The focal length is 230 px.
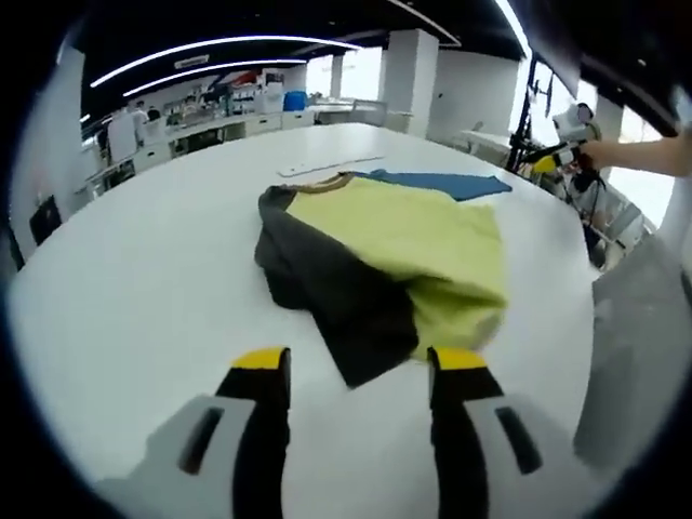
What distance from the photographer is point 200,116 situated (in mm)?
2796

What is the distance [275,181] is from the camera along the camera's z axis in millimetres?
420

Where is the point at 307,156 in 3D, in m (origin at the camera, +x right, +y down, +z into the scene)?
(-0.130, -0.263, 0.562)

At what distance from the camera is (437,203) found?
34.8 cm

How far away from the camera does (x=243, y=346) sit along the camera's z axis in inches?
6.18

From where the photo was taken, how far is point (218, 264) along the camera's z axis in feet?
0.748

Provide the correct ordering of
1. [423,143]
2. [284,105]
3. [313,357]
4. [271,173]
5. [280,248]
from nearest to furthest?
[313,357] < [280,248] < [271,173] < [423,143] < [284,105]

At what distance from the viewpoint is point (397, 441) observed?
0.108 meters

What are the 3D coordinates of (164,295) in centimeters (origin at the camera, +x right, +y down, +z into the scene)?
(-21.2, 4.6, 18.3)

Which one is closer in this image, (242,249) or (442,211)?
(242,249)

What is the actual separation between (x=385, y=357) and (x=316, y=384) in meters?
0.055

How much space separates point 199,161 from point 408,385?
0.831m

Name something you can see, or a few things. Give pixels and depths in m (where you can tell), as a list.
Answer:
- yellow-green garment (415,243): 0.261 m
- blue rectangular template (442,184): 0.450 m
- thin white strip (324,165): 0.489 m
- white table (142,270)

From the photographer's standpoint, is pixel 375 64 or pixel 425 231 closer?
pixel 425 231

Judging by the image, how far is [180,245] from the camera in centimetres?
25.0

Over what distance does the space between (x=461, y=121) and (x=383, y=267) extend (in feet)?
17.094

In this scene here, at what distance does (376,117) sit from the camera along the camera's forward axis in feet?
7.964

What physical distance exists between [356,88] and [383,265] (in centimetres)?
618.0
